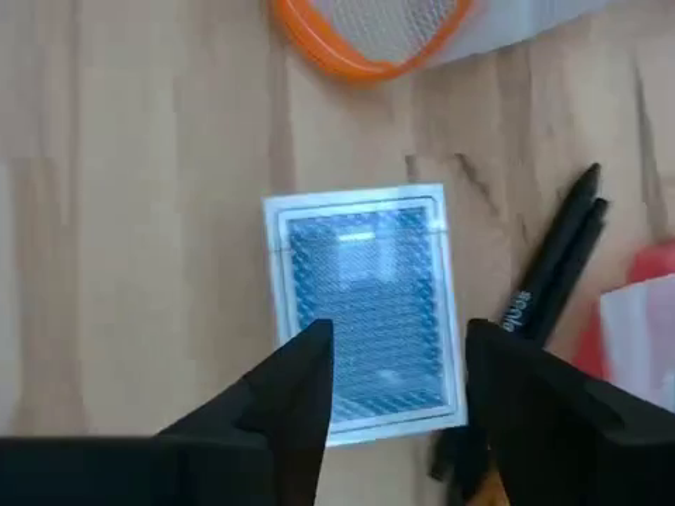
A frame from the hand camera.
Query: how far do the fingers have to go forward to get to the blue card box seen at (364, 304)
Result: Around 54 millimetres
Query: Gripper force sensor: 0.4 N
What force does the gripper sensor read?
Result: The gripper force sensor reads 0.4 N.
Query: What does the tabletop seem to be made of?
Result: It seems to be made of light-coloured wood.
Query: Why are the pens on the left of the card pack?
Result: The pens are actually on the right of the card pack, not the left.
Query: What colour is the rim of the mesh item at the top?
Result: Bright orange
